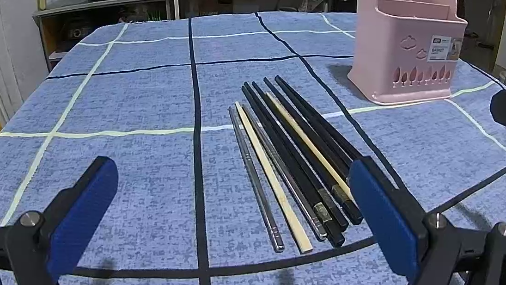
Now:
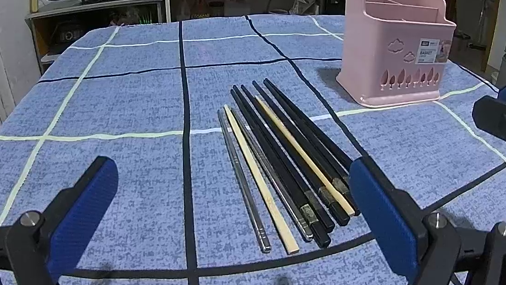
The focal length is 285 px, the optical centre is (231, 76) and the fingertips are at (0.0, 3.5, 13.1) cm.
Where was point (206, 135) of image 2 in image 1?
[217, 132]
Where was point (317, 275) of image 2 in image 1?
[331, 274]
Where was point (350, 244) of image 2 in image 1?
[363, 243]
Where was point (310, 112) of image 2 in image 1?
[322, 109]
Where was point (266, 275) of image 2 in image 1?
[280, 274]
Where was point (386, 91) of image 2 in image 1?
[398, 89]
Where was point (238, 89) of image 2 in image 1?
[249, 85]
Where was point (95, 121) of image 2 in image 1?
[104, 117]
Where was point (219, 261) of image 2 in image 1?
[231, 260]
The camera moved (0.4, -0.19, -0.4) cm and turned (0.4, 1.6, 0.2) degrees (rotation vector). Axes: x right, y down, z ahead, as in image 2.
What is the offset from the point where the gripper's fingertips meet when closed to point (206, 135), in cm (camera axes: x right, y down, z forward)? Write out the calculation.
Same point in image 1: (217, 132)
Lens distortion: small
With the camera's turn undone = (217, 132) rotated by (-0.4, -1.6, -0.2) degrees = (209, 134)
Shift in x = 209 - 206 = 3 px, too small to triangulate
Depth ~ 27.9 cm
Right of the camera = (x - centre x) * depth / focal length = (206 - 231) * 27.9 / 285 = -2.4 cm
Down from the camera = (y - centre y) * depth / focal length = (135 - 76) * 27.9 / 285 = 5.8 cm
From the fingertips = (right, down, depth) - fingertips = (-2.4, 5.8, 27.9) - (0.0, 3.5, 13.1) = (-2.4, 2.3, 14.8) cm
Between the fingers? no
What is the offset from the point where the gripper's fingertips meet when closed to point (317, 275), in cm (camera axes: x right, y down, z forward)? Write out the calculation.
Same point in image 1: (331, 274)
Lens distortion: too large to triangulate
Depth ~ 14.0 cm
Right of the camera ~ 5.3 cm
Down from the camera ~ 12.3 cm
From the fingertips = (right, down, depth) - fingertips = (5.3, 12.3, 14.0) - (0.0, 3.5, 13.1) = (5.3, 8.8, 0.9) cm
Between the fingers? no
